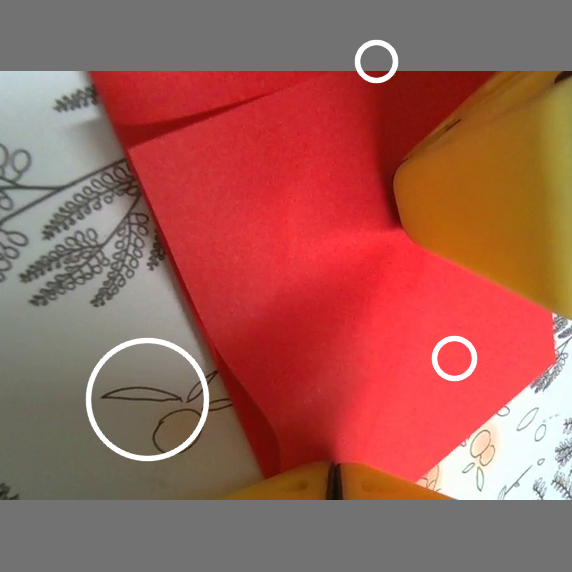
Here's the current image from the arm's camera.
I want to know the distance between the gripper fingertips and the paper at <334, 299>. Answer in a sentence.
The paper at <334, 299> lies roughly 3.9 centimeters from the fingertips.
